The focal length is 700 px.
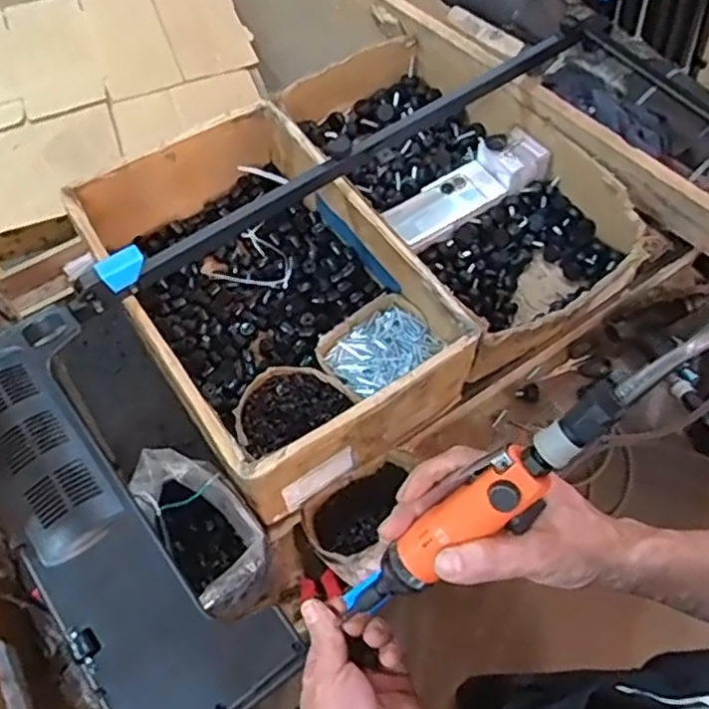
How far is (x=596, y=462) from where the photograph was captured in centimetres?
156.2

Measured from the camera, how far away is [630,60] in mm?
1065

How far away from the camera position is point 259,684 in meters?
0.609

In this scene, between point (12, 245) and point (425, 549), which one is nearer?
point (425, 549)

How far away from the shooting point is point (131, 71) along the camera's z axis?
7.380ft

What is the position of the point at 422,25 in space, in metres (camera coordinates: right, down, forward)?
(0.117, -0.565, 1.194)

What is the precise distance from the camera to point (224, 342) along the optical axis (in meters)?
1.038

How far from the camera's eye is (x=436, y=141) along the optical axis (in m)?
1.228

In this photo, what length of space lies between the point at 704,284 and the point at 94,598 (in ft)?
3.373

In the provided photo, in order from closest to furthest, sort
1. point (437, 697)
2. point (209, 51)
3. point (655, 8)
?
point (437, 697)
point (655, 8)
point (209, 51)

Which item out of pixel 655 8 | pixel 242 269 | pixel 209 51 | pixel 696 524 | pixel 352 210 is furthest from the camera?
pixel 209 51

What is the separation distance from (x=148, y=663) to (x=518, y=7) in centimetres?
114.7

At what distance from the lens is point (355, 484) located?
37.23 inches

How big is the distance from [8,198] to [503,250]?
161.4 cm

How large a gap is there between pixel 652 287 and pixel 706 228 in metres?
0.168

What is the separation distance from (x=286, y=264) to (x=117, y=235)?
259 millimetres

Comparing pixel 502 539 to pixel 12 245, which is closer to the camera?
pixel 502 539

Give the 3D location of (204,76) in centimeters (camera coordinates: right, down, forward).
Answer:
(-48.0, -89.1, 222.6)

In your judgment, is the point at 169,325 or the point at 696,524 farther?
the point at 696,524

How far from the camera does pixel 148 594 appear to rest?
649mm

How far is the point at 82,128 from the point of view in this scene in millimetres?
2025

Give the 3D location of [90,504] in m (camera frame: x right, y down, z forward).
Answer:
(-0.269, 0.152, 0.707)

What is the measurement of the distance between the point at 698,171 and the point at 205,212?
30.02 inches
